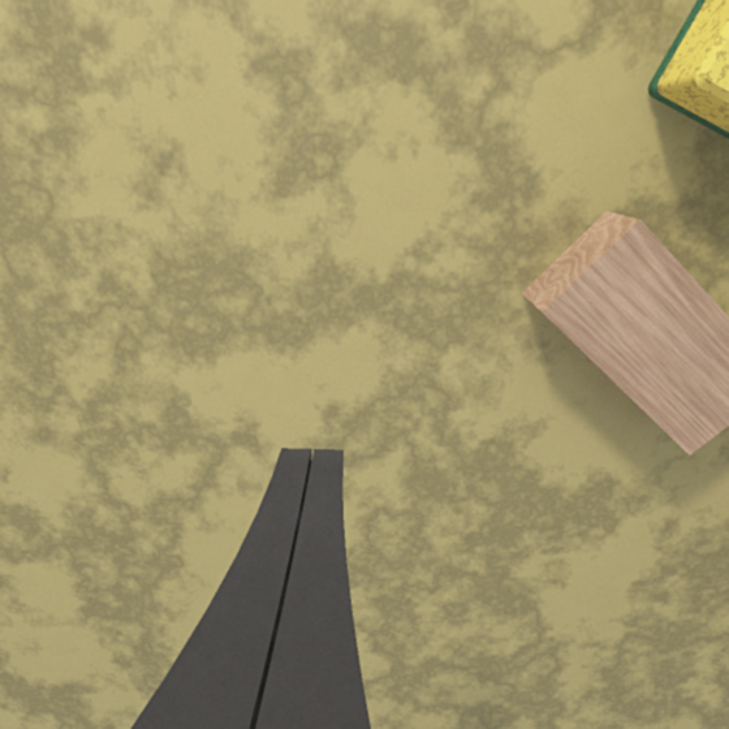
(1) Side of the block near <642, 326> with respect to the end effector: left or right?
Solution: right
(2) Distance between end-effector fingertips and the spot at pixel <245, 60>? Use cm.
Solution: 15.0
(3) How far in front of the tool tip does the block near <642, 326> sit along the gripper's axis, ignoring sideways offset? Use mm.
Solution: 86
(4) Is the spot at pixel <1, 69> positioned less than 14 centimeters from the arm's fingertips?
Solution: No
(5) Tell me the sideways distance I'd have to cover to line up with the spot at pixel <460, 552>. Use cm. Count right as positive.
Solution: 5.7
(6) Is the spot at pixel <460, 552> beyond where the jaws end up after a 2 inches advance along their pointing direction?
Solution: Yes
